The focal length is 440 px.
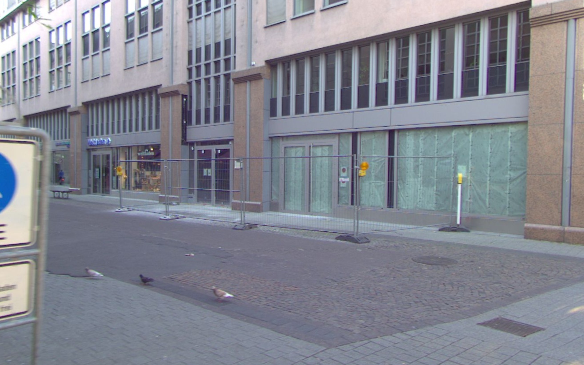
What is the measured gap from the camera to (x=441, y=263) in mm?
8054

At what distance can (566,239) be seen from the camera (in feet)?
35.8

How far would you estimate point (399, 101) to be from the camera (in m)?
13.9

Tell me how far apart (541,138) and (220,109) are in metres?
12.0

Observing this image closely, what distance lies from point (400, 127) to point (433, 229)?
3.46 m

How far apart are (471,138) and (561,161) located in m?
2.29

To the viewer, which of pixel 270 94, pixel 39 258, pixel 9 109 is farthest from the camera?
pixel 9 109

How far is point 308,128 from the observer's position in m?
16.0

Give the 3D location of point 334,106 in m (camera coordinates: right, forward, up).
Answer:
(1.40, 15.29, 2.51)

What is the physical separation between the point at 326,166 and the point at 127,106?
13488mm

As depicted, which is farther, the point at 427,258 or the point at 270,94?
the point at 270,94

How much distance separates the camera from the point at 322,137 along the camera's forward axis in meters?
15.7

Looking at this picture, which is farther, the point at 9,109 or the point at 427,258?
the point at 9,109

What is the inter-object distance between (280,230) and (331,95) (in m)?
5.71

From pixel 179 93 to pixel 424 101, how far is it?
38.2ft

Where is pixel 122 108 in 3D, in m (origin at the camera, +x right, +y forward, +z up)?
(-9.76, 24.12, 4.11)

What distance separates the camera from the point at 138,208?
54.8ft

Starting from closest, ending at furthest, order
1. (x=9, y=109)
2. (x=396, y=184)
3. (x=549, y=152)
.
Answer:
(x=549, y=152), (x=396, y=184), (x=9, y=109)

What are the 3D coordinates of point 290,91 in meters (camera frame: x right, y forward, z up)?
(-0.11, 16.42, 3.26)

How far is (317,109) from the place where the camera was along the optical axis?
15.7 m

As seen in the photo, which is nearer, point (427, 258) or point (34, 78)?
point (427, 258)

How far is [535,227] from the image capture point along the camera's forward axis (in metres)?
11.4

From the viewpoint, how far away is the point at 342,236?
423 inches
